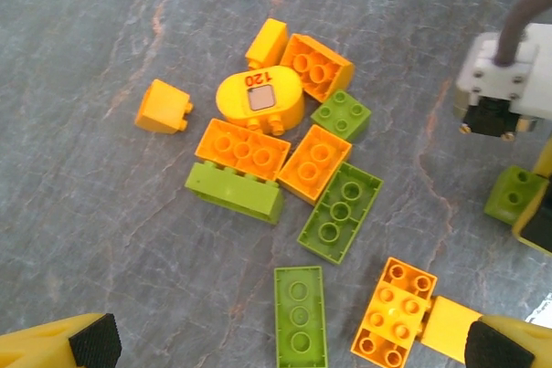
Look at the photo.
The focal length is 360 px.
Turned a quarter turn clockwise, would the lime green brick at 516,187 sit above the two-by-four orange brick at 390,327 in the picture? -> no
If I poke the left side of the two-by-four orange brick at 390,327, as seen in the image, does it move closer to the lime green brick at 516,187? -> yes
